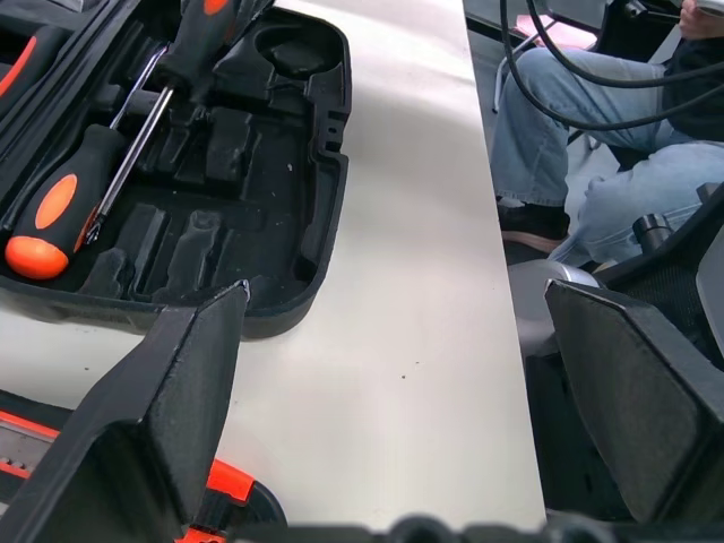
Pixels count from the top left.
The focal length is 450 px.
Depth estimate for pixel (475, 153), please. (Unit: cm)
Approximately 30.3cm.
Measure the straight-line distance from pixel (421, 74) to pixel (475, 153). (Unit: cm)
It comes to 8.8cm.
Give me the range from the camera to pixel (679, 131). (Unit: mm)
Approximately 919mm.
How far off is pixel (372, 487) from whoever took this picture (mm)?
Somewhere near 171mm.
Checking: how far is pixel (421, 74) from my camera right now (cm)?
34.3cm, roughly.
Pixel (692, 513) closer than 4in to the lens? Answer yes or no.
Yes
